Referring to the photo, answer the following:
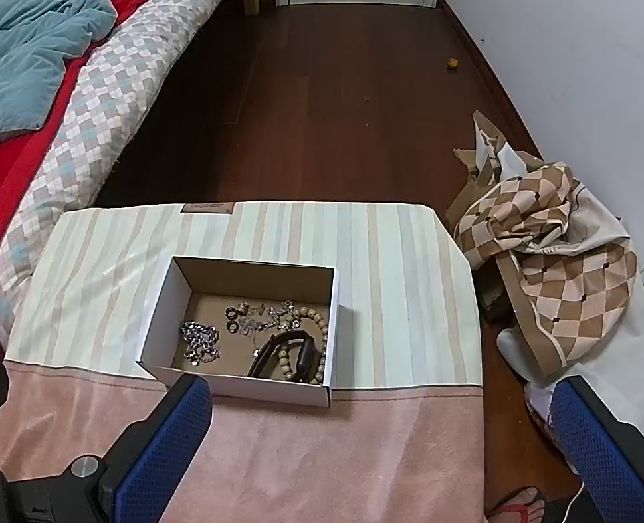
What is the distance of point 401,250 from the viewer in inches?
18.84

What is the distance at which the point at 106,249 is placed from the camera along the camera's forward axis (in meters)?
0.502

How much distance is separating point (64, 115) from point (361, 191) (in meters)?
0.808

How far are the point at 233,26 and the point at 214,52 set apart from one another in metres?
0.300

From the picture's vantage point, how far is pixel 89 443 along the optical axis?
1.171 ft

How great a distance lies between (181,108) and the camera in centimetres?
142.9

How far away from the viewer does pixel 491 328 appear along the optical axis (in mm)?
879

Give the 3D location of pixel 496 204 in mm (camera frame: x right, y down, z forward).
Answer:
(339, -114, 748)

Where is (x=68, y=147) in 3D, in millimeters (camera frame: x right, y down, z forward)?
(-462, -199, 612)

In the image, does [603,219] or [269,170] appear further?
[269,170]

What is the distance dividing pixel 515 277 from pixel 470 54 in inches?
54.23

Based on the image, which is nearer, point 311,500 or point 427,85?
point 311,500

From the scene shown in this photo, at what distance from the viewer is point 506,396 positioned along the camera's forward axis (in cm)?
78.9

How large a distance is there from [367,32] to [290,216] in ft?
5.461

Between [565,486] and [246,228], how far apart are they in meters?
0.797

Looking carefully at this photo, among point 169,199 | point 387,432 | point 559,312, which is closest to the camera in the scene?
point 387,432

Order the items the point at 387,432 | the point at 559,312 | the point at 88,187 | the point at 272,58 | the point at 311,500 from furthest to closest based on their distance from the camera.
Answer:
the point at 272,58, the point at 559,312, the point at 88,187, the point at 387,432, the point at 311,500

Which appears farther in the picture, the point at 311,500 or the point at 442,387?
the point at 442,387

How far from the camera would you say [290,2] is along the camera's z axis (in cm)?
202.9

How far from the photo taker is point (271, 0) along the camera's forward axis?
2011 millimetres

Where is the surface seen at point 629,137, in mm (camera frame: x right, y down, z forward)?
(656, -276, 673)

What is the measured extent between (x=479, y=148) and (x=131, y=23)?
97.6 centimetres

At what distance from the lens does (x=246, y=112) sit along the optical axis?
1.392m
